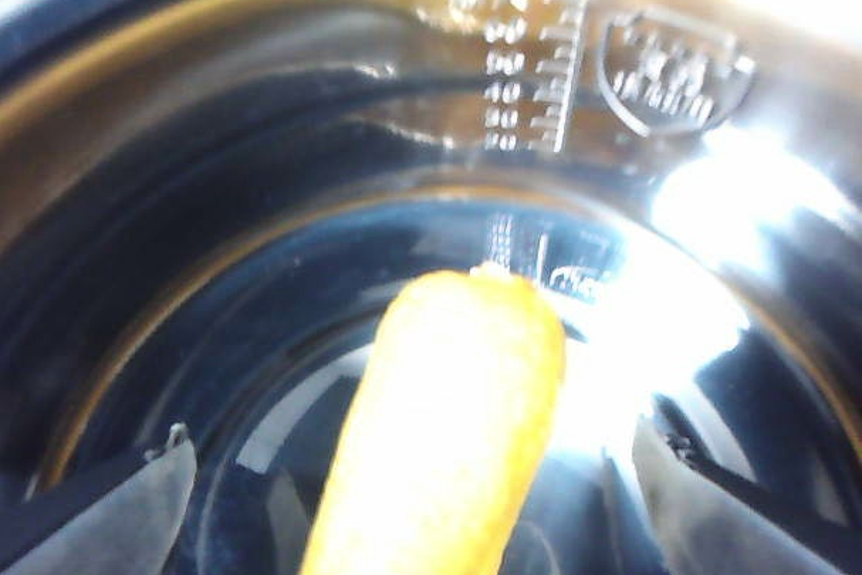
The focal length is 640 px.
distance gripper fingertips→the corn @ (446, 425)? Approximately 2.2 centimeters
